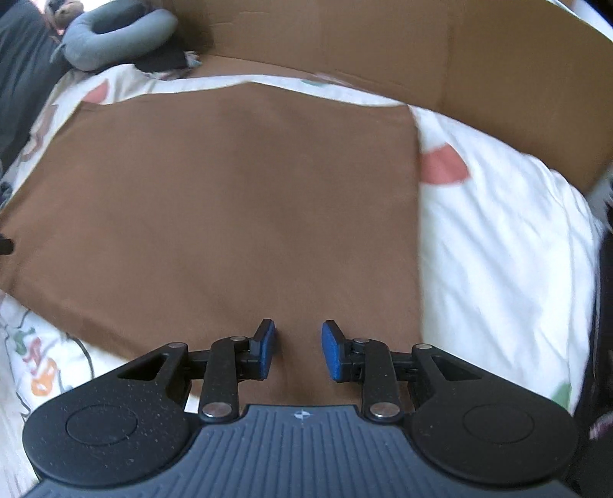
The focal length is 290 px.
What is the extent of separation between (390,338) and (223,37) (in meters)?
0.66

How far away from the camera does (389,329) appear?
0.566 feet

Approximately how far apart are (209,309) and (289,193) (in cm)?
11.8

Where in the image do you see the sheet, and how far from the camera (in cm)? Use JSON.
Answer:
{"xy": [498, 229], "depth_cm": 21.6}

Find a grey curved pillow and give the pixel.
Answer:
[114,34]

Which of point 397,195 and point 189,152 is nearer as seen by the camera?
point 397,195

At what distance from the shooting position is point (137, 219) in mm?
240

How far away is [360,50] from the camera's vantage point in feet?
1.07

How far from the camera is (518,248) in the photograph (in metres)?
0.20

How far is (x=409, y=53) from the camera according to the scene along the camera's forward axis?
282 mm

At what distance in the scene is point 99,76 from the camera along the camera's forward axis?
37.3cm

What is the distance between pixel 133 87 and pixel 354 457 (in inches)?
22.92

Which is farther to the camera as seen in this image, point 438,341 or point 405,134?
point 405,134

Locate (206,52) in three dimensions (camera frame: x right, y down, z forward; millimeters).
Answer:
(-240, -510, 527)

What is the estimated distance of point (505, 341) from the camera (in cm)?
17.0

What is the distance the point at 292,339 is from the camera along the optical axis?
0.522 ft

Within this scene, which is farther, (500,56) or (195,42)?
(195,42)

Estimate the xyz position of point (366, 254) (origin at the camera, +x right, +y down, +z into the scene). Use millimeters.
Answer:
(43, -5, 201)

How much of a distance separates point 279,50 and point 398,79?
9.46 inches
